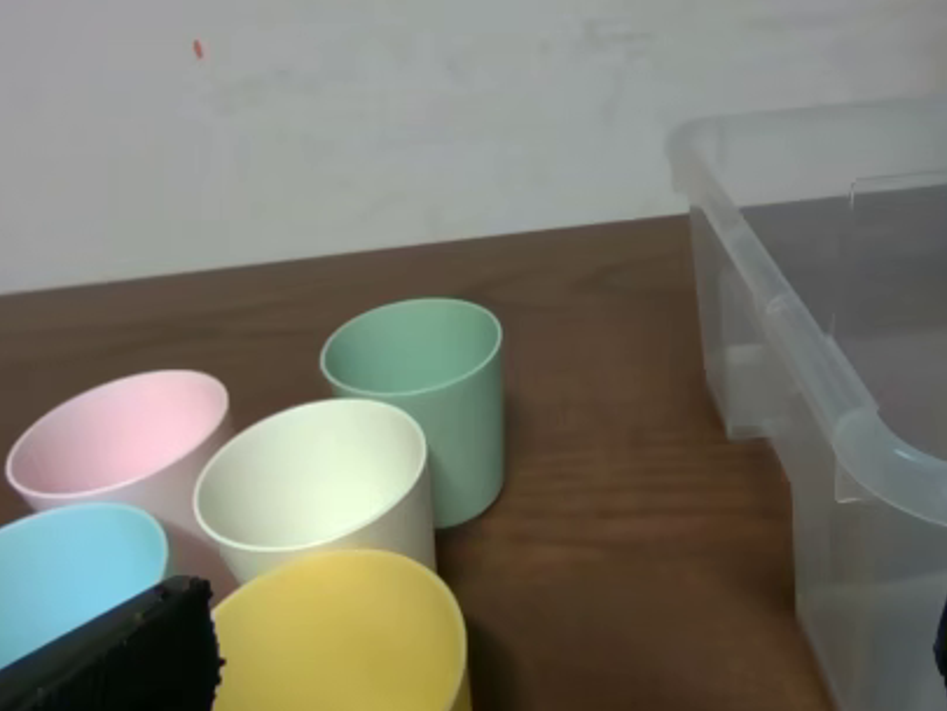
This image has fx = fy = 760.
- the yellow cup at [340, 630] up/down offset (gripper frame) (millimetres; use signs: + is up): -104
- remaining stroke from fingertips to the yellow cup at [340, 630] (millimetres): 95
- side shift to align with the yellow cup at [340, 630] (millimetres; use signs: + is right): -66
